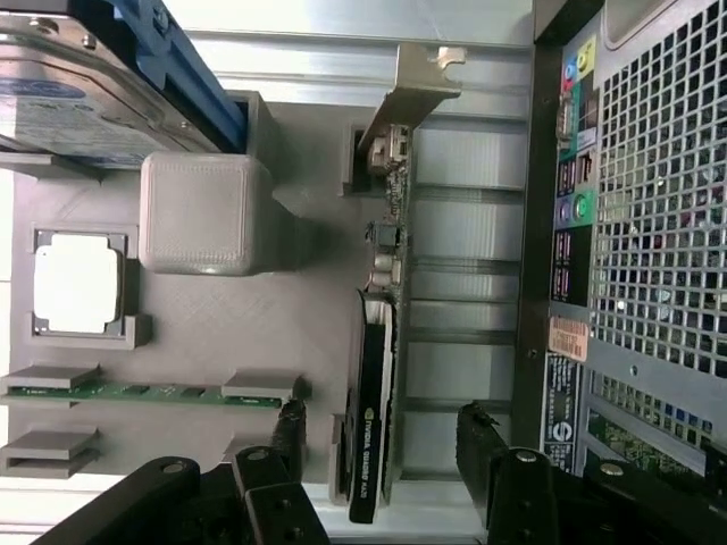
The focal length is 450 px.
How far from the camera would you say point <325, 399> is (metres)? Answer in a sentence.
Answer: That's 0.248 m.
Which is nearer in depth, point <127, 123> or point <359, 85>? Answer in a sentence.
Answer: I'd say point <127, 123>.
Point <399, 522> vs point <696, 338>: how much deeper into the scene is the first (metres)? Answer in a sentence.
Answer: I'd say 0.127 m.
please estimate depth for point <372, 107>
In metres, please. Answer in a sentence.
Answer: That's 0.244 m.
